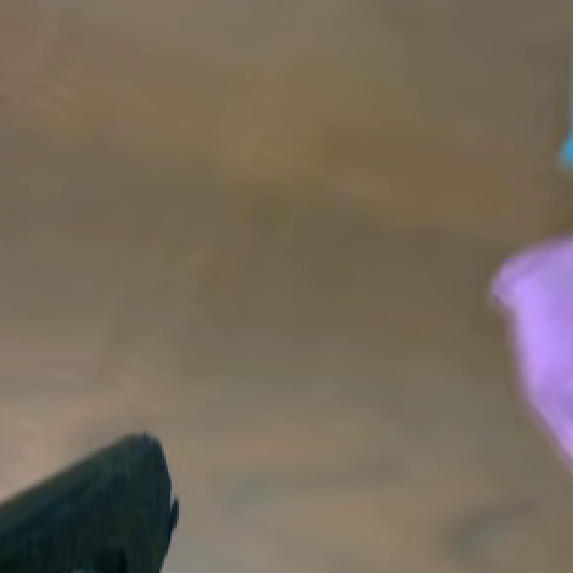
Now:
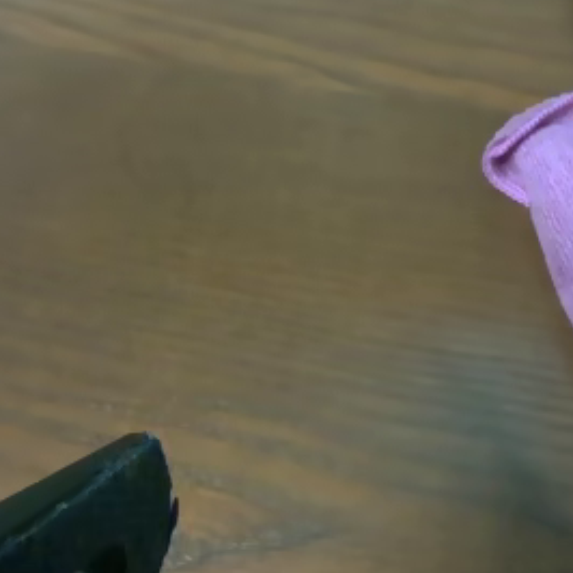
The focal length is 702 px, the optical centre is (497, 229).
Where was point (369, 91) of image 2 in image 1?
[435, 223]
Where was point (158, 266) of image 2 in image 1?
[323, 329]
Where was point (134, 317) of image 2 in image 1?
[313, 357]
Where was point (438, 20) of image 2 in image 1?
[480, 170]
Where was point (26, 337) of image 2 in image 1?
[263, 363]
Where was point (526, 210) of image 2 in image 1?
[515, 312]
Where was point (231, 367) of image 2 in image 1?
[360, 389]
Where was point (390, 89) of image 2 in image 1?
[447, 222]
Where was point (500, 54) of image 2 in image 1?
[514, 201]
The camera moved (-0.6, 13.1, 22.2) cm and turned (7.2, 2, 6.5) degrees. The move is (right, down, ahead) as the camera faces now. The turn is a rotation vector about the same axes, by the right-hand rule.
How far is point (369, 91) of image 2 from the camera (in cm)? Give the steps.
In image 1: (435, 223)
Lens distortion: small
Corrected for the turn = (435, 223) rotated by (-7.2, -2, -6.5) degrees = (414, 320)
Disparity in y = 320 − 91 = 229 px
Pixels from centre = 320 − 229 = 91 px
Depth = (focal length × move down − pixels from centre × move ahead) ÷ disparity = (702 × 13.1 − 91 × 22.2) ÷ 229 = (9196.2 − 2020.2) ÷ 229 = 7176 ÷ 229 = 31.3 cm
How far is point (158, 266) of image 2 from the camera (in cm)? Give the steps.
In image 1: (323, 329)
Lens distortion: small
Corrected for the turn = (323, 329) rotated by (-7.2, -2, -6.5) degrees = (310, 444)
Disparity in y = 444 − 266 = 178 px
Pixels from centre = 444 − 229 = 215 px
Depth = (focal length × move down − pixels from centre × move ahead) ÷ disparity = (702 × 13.1 − 215 × 22.2) ÷ 178 = (9196.2 − 4773) ÷ 178 = 4423.2 ÷ 178 = 24.8 cm
